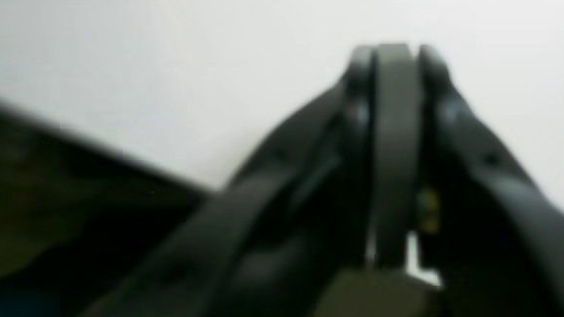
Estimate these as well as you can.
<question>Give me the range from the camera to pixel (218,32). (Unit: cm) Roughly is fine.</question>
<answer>16 cm</answer>
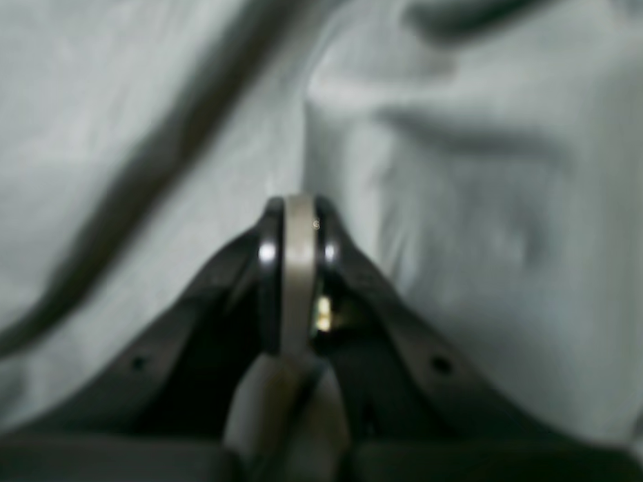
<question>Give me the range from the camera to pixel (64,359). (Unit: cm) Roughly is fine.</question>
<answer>15 cm</answer>
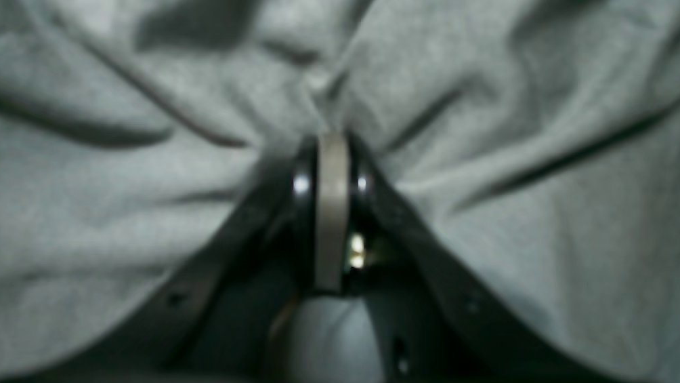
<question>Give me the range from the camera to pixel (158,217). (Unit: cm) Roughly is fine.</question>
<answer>11 cm</answer>
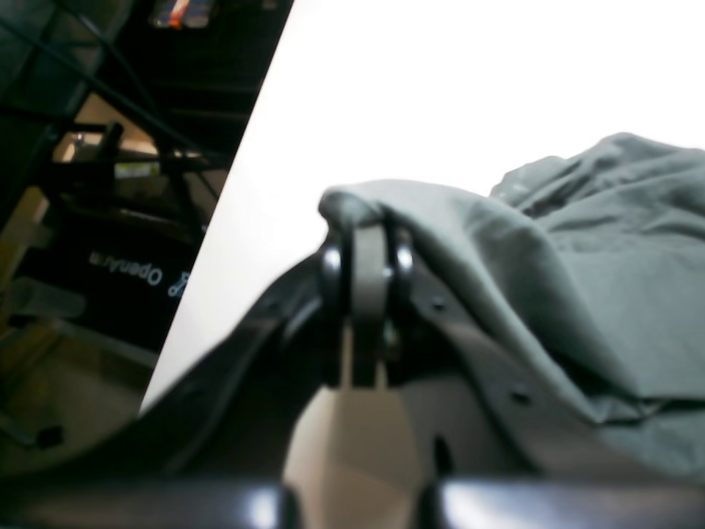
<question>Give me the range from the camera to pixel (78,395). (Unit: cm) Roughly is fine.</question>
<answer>148 cm</answer>
